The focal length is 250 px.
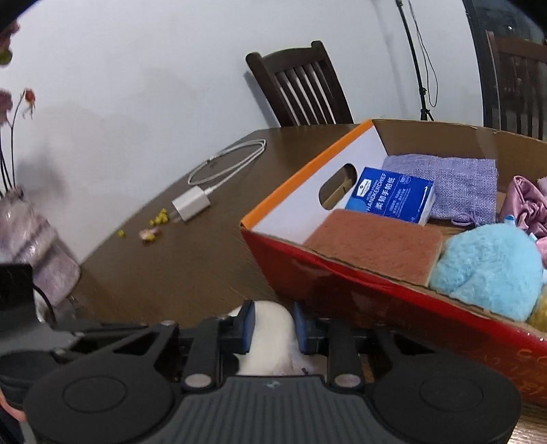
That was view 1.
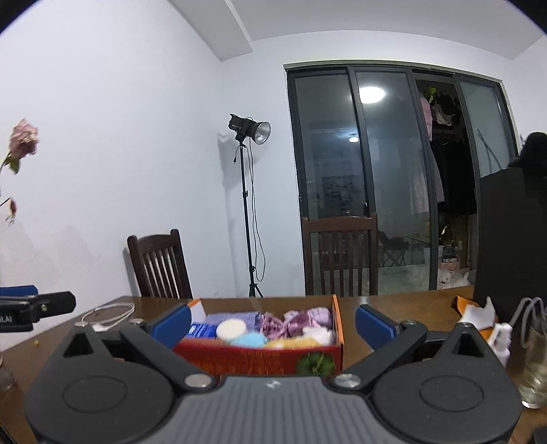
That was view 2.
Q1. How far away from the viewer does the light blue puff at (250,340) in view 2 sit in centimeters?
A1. Roughly 40 centimeters from the viewpoint.

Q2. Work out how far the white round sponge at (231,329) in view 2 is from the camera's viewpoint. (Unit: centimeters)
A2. 46 centimeters, roughly.

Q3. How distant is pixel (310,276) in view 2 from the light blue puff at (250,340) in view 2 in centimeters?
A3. Roughly 98 centimeters in a straight line.

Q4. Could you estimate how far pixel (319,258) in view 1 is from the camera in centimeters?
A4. 13 centimeters from the camera.

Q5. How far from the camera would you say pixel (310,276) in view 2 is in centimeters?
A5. Close to 136 centimeters.

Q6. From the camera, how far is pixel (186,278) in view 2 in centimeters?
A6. Somewhere near 126 centimeters.

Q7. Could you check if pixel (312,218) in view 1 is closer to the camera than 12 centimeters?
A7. Nope

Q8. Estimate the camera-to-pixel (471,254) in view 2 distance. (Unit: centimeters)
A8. Its depth is about 252 centimeters.

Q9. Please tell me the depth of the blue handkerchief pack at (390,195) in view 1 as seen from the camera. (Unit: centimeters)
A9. Its depth is about 20 centimeters.

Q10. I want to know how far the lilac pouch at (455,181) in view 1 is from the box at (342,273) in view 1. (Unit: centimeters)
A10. It's about 16 centimeters.

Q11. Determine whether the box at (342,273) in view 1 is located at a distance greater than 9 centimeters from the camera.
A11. Yep

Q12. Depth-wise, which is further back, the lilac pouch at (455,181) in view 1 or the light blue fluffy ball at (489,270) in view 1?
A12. The lilac pouch is deeper.

